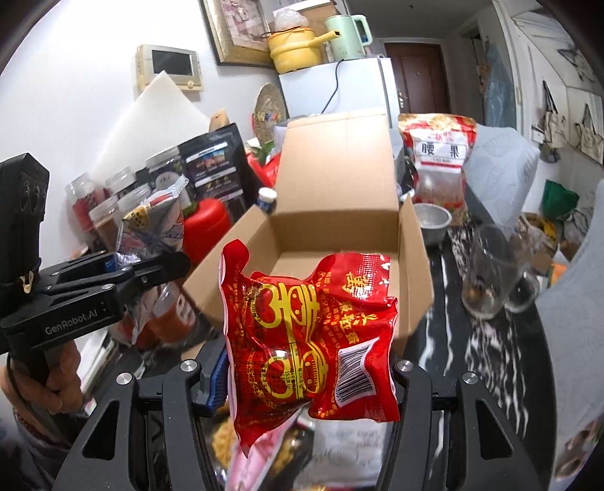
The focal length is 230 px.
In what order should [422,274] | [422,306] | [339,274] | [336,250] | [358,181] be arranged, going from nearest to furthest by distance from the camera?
1. [339,274]
2. [422,306]
3. [422,274]
4. [358,181]
5. [336,250]

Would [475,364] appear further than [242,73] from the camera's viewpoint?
No

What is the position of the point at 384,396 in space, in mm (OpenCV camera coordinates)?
(29, 47, 64)

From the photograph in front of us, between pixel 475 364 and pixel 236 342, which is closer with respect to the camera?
pixel 236 342

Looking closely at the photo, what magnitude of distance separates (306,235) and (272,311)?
34.9 cm

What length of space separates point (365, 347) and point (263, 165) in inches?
27.30

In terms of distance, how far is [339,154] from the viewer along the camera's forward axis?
1.348 ft

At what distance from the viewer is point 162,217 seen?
0.409 ft

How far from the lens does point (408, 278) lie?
23.1 centimetres

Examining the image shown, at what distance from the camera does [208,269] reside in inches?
11.73

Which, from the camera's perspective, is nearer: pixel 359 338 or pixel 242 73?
pixel 359 338

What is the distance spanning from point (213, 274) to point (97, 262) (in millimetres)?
169

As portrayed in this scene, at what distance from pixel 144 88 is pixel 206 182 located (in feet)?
1.082

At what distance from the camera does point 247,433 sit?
83 millimetres

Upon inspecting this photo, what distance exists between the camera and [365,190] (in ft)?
1.231

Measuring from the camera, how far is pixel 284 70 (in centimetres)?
79.7

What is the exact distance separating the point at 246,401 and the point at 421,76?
4.046 metres

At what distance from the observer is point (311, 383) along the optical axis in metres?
0.085

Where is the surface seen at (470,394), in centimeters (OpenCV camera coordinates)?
(5.9, 4.6, 5.2)

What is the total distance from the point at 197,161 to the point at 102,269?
32.5 centimetres

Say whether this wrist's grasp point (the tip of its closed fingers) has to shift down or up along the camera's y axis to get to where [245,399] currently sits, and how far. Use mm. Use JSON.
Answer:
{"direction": "down", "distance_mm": 22}

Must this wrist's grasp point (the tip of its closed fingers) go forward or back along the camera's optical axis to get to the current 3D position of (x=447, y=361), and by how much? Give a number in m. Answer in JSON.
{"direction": "forward", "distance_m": 0.091}

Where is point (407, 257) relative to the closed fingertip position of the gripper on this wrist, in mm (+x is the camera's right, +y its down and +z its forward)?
(129, -37, 123)

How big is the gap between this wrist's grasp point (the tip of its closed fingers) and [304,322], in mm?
37

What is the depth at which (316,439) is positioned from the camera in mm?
163

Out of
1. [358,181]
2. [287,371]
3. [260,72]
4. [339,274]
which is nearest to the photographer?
[287,371]

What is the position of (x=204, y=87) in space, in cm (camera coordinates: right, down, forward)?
(-30.3, -55.3, 56.1)
